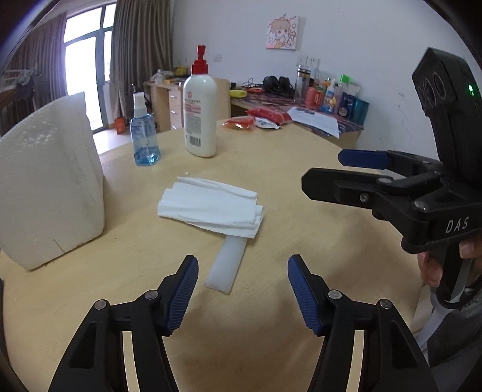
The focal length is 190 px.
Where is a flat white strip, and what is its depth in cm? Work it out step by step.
Pixel: (226, 267)
Opposite edges: (216, 258), (239, 267)
Size in pixels = sqrt((239 - 216)^2 + (267 - 258)^2) = 25 px
True size ≈ 2.3 cm
Depth = focal length * true size / size in pixels = 190 * 2.3 / 25 = 17.5 cm
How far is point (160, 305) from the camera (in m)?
0.068
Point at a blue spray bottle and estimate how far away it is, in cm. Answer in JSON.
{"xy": [143, 139], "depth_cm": 25.6}
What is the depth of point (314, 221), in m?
0.222
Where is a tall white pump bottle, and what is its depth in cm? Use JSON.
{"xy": [199, 112], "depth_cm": 25.2}
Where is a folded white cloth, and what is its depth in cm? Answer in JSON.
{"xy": [211, 207], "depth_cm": 19.8}
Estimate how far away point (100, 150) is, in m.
1.860
